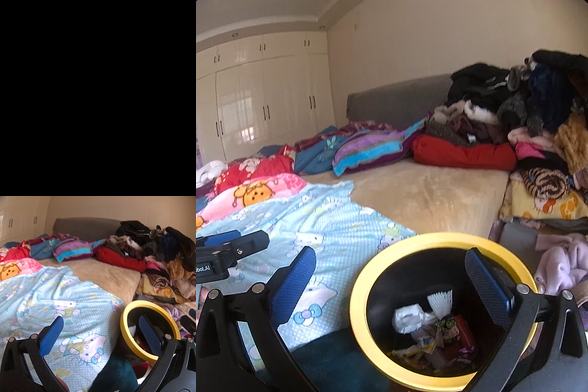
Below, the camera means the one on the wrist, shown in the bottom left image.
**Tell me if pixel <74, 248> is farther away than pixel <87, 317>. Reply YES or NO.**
YES

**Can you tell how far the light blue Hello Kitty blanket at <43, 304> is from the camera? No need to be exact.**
30 cm

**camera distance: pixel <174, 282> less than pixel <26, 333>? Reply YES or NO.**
NO

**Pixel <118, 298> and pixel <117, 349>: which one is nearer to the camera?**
pixel <117, 349>

